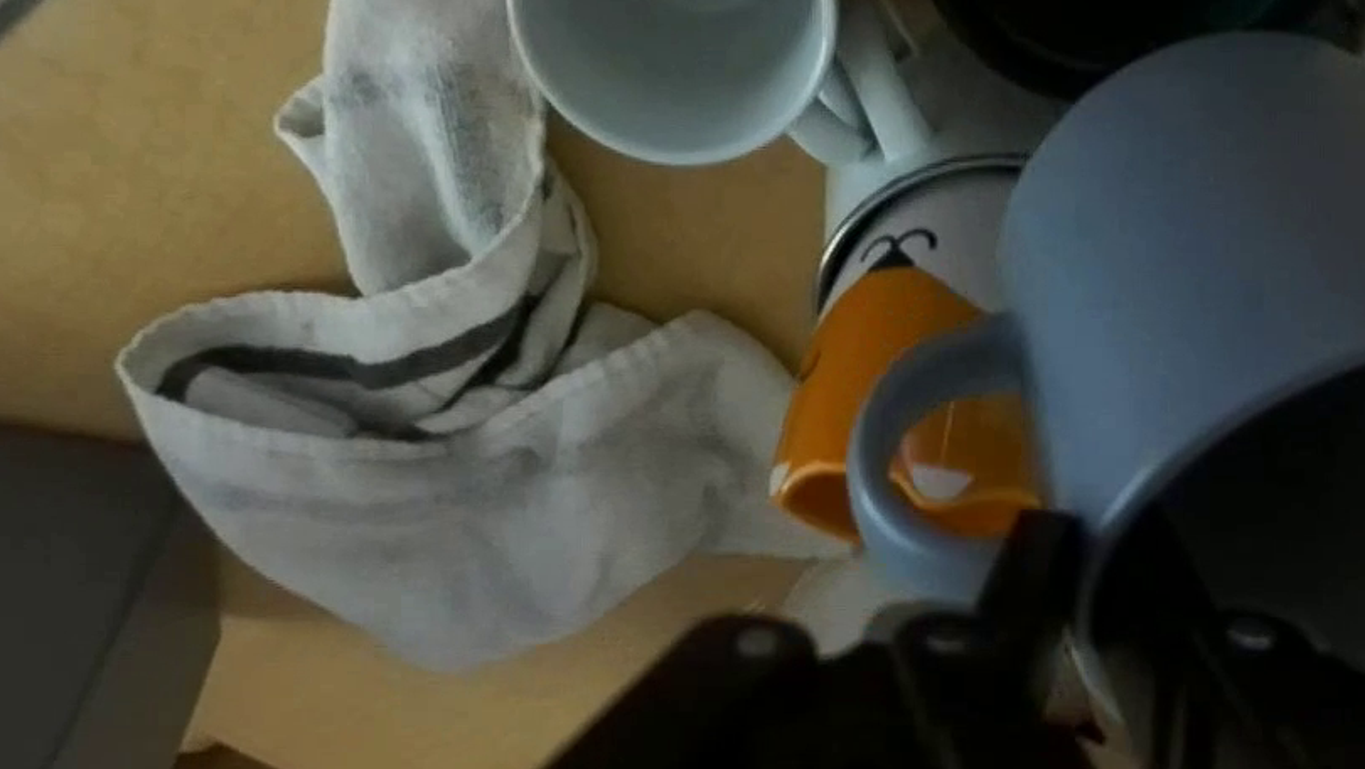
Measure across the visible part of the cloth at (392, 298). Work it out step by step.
Physical size ≈ 16.9 cm
Edge pixels: (145, 436), (577, 196)
Size in the image = √((577 − 145)² + (436 − 196)²) = 494 px
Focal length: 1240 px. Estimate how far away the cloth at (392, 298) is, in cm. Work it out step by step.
Depth = focal length × physical size / size in the image = 1240 × 16.9 / 494 = 42.4 cm
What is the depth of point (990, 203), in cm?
30.7
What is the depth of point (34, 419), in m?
0.48
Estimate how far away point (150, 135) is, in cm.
39.7
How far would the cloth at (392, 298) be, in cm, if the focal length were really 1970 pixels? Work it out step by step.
Depth = focal length × physical size / size in the image = 1970 × 16.9 / 494 = 67.4 cm
